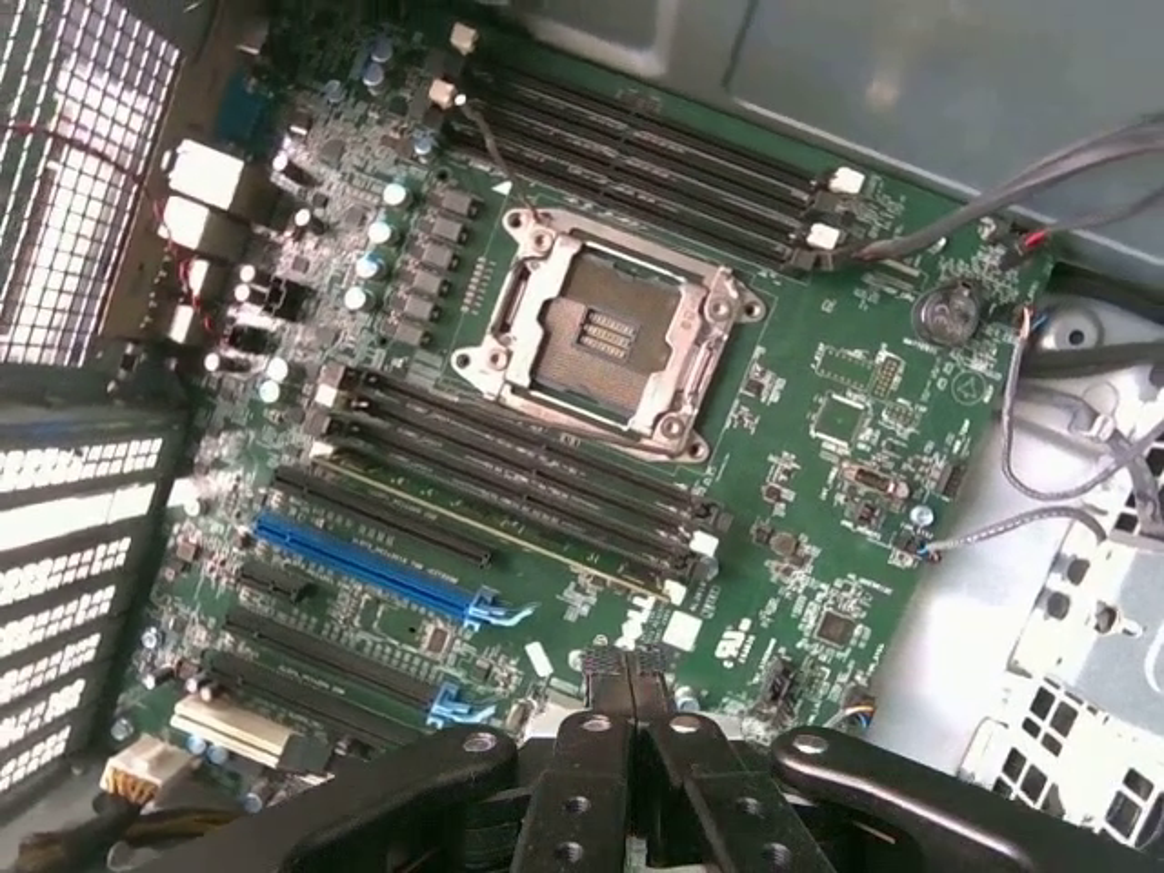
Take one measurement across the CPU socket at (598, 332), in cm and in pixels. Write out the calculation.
Physical size ≈ 8.5 cm
Edge pixels: (499, 297), (713, 374)
Size in the image = √((713 - 499)² + (374 - 297)²) = 227 px
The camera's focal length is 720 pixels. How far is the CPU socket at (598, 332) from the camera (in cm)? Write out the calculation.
Distance = focal length · physical size / size in the image = 720 · 8.5 / 227 = 27.0 cm
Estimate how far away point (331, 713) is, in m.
0.28
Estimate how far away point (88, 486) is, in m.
0.24
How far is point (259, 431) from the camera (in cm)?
28.5
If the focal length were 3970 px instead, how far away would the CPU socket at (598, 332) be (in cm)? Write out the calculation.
Distance = focal length · physical size / size in the image = 3970 · 8.5 / 227 = 148.7 cm
